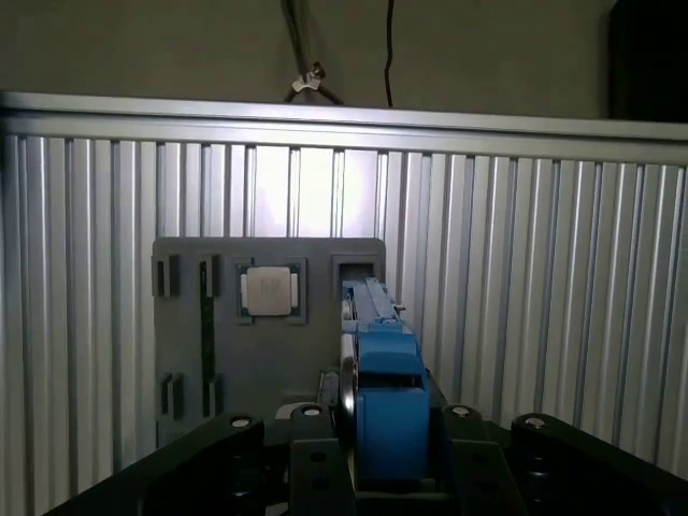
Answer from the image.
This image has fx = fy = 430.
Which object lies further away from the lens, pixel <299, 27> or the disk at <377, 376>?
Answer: pixel <299, 27>
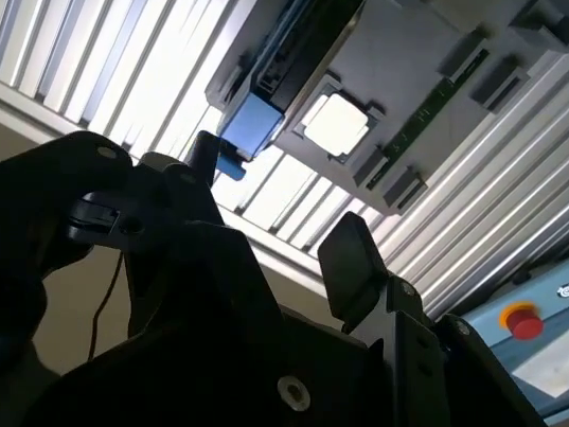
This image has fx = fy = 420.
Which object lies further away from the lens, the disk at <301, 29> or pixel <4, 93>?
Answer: pixel <4, 93>
